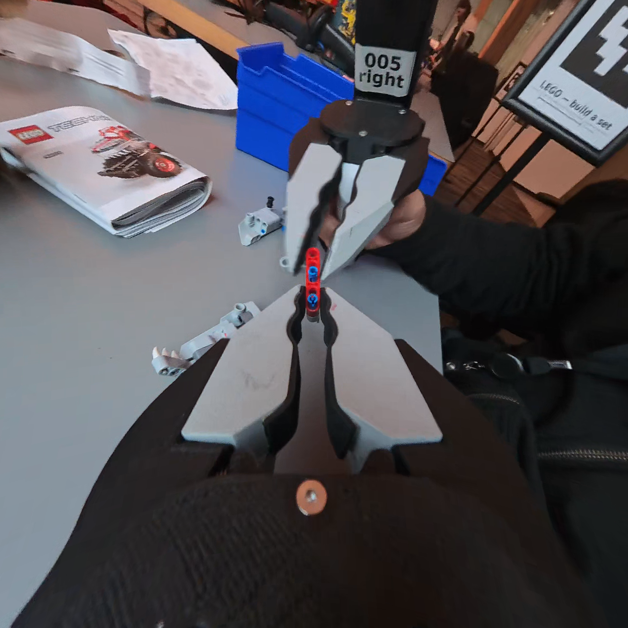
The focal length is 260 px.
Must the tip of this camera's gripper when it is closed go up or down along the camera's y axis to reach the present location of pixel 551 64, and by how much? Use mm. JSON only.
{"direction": "up", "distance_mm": 475}

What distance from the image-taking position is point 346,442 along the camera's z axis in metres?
0.07

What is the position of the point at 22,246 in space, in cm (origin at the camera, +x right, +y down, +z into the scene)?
(-19.5, -4.5, 17.6)

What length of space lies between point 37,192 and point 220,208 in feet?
0.46

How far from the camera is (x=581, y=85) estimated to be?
51.2cm

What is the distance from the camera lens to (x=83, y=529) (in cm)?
4.9

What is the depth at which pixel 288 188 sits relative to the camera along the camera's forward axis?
161 millimetres

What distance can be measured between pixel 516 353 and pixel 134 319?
1.147 feet

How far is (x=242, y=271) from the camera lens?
237 mm

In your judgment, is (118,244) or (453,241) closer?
(118,244)

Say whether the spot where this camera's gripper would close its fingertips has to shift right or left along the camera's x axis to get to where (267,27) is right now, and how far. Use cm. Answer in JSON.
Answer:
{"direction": "left", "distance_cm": 11.7}

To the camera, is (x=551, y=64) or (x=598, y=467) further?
(x=551, y=64)

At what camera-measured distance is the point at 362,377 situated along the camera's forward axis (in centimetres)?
8.0

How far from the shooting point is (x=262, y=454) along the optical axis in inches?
2.82

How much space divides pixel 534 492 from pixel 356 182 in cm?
25.0

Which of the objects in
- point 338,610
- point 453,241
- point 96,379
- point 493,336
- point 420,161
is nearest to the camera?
point 338,610

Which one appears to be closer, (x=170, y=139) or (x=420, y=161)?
(x=420, y=161)

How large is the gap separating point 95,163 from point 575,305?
0.46 meters

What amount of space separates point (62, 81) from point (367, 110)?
37.8cm

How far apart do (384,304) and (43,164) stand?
0.31m

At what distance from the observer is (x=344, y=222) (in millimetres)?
146

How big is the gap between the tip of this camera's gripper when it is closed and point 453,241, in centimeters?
21.9

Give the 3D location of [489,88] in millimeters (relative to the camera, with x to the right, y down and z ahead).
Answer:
(1577, -2031, 2372)

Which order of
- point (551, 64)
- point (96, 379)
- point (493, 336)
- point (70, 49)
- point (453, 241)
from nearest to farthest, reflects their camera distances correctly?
point (96, 379) → point (453, 241) → point (70, 49) → point (493, 336) → point (551, 64)

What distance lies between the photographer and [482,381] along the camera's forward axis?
0.27 m

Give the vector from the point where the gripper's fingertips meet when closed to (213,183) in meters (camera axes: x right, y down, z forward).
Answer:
(-0.115, -0.135, 0.149)

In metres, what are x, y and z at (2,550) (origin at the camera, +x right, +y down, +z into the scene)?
(-0.121, 0.092, 0.102)
